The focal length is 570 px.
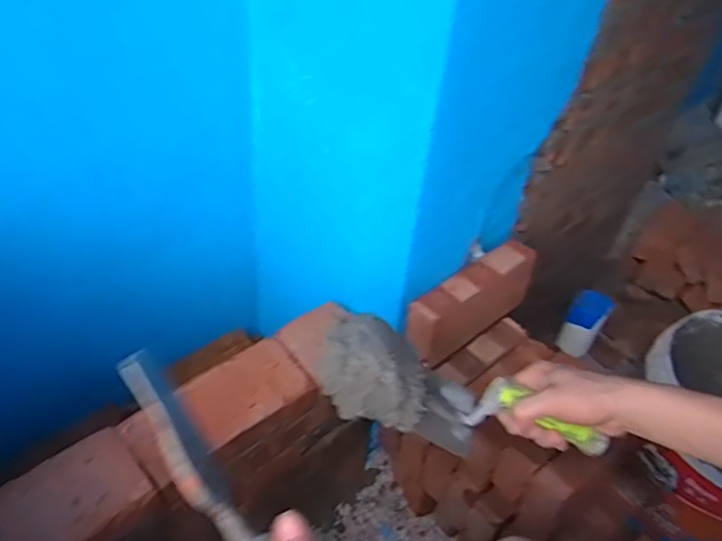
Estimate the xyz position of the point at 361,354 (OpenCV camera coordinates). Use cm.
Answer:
(0.0, 8.2, 55.7)

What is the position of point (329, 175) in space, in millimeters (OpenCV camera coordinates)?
(-42, -126, 758)

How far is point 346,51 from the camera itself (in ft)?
2.109

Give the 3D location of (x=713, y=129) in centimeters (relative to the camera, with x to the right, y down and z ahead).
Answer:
(131.7, -52.6, 213.2)

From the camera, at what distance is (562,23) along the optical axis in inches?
26.60

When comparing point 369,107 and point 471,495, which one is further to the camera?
point 471,495

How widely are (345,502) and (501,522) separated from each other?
310 mm

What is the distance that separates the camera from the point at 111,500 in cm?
58.9

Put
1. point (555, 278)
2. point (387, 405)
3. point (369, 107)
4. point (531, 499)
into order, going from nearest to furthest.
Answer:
point (387, 405), point (369, 107), point (531, 499), point (555, 278)

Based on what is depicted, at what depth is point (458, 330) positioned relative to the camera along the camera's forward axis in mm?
770

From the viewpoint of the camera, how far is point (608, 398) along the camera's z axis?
0.518m

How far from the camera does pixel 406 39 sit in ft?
1.882

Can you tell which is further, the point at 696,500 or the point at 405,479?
the point at 405,479

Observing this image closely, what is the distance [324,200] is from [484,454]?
40.1 cm

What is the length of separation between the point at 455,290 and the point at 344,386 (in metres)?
0.281

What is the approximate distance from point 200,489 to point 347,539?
0.661 metres

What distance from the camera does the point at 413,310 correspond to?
2.502ft

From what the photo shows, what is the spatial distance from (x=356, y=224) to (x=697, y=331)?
2.151 feet

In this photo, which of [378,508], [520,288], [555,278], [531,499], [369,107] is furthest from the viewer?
[555,278]

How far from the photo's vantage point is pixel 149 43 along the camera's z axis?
0.710 meters

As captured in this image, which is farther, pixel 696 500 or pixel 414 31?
pixel 696 500

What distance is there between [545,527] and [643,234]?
1.019 metres

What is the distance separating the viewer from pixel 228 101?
0.778 metres
